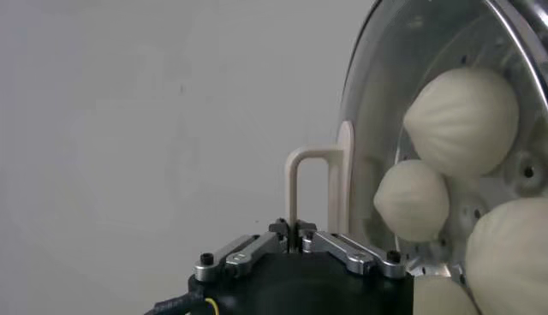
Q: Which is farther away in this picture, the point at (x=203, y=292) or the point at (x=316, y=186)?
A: The point at (x=316, y=186).
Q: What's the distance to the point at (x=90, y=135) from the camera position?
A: 0.477m.
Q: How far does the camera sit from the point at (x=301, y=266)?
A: 0.163m.
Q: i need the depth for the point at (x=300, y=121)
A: 0.491m.
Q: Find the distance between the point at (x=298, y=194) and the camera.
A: 0.502m.
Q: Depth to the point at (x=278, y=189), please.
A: 0.498m.
